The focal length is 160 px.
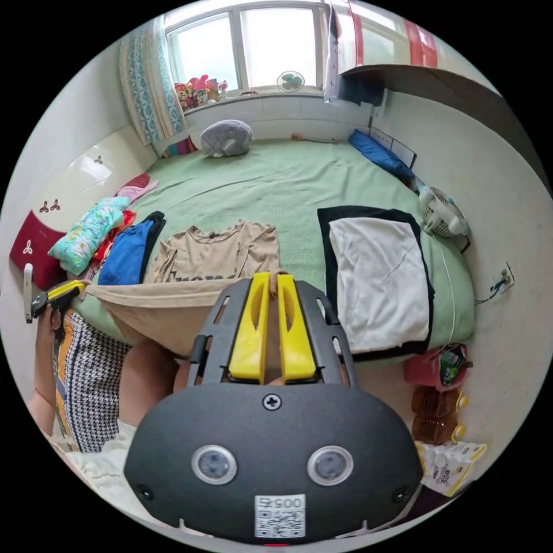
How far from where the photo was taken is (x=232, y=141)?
0.822 metres

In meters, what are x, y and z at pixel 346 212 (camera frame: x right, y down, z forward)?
(0.175, -0.171, 0.370)

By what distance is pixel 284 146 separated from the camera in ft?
3.129

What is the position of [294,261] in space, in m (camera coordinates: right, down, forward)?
(0.042, -0.048, 0.425)

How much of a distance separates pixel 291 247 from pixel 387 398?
89.1 centimetres

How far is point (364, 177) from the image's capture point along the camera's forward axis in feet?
2.154

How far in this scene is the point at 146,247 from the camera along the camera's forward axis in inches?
18.23

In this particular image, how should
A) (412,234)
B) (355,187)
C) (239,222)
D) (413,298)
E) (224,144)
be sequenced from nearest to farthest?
(413,298) → (412,234) → (239,222) → (355,187) → (224,144)

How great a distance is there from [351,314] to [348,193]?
1.812 ft

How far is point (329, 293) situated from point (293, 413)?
31.6cm

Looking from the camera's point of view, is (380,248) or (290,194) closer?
(380,248)

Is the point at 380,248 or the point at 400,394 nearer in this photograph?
the point at 380,248

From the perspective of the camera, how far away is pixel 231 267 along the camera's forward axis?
16.67 inches

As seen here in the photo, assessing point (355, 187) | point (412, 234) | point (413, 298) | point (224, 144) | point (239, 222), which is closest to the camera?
point (413, 298)

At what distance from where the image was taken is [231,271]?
1.368 feet

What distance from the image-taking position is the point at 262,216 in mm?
528

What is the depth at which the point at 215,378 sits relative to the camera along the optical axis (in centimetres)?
5.5

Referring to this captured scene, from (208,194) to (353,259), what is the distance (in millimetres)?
681

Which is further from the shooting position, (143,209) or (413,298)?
(143,209)

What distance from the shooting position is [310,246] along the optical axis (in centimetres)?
44.4

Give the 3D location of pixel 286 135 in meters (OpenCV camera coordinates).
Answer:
(0.064, -1.232, 1.045)

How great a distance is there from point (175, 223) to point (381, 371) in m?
1.194

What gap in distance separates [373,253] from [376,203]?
40.4cm
